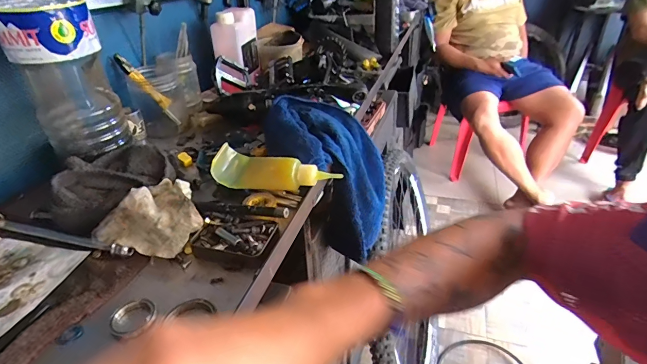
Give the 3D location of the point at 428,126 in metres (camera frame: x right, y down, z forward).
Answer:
(0.821, -0.431, 2.832)

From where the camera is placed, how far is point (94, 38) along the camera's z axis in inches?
17.89

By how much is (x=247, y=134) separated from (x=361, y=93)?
0.238 m

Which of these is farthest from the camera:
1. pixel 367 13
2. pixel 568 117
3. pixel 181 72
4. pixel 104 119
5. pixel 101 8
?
pixel 568 117

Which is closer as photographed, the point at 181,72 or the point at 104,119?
the point at 104,119

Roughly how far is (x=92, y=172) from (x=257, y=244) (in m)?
0.230

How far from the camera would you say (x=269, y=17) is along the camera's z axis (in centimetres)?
111.1

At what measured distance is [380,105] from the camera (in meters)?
0.932

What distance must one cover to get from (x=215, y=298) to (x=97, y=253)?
0.535 ft

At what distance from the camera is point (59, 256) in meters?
0.408

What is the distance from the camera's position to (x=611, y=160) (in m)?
1.993

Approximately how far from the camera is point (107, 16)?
624mm

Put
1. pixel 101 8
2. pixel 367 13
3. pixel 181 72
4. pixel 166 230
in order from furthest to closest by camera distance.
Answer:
pixel 367 13 > pixel 181 72 > pixel 101 8 > pixel 166 230

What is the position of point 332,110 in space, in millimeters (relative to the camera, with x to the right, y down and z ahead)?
(14, -111, 568)

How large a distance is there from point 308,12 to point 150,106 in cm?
82.7

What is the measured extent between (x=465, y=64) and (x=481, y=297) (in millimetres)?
1848

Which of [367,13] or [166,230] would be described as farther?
[367,13]

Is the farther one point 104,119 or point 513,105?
point 513,105

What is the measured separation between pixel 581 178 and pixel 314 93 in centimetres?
192.3

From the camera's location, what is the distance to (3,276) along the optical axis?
389 mm

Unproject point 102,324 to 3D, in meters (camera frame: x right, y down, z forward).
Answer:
(-0.203, 0.131, 0.335)

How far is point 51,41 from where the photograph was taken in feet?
1.378

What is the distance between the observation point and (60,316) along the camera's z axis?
1.092ft
